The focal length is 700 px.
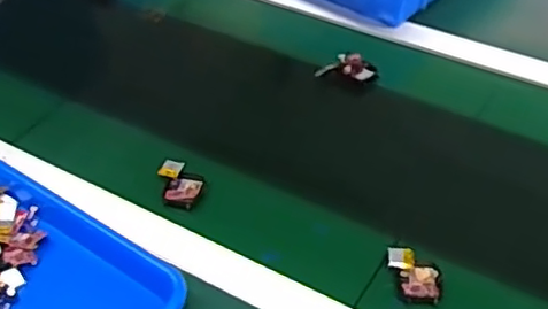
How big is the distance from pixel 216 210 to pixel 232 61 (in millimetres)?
715

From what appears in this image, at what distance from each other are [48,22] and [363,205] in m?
0.95

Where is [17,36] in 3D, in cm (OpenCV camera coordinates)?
(-53.9, -24.5, 147.3)

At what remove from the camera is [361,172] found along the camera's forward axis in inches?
35.00

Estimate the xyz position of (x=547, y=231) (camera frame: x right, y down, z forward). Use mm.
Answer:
(314, 91, 827)

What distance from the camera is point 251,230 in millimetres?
645

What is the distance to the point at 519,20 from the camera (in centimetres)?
257.7

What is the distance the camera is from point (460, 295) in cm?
59.5

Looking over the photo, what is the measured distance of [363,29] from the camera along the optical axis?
2.968 feet

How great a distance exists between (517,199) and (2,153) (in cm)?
57.7

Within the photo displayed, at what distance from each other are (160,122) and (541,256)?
0.77 m

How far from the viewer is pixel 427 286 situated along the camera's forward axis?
595 mm

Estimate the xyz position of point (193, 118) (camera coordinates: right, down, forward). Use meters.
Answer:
(-0.158, -0.066, 1.364)

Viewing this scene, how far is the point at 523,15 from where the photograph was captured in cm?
256.8

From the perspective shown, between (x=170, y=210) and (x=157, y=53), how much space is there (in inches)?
27.74

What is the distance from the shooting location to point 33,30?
1.51 m

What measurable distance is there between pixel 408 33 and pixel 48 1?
0.90 m

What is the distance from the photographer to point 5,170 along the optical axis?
0.71 metres
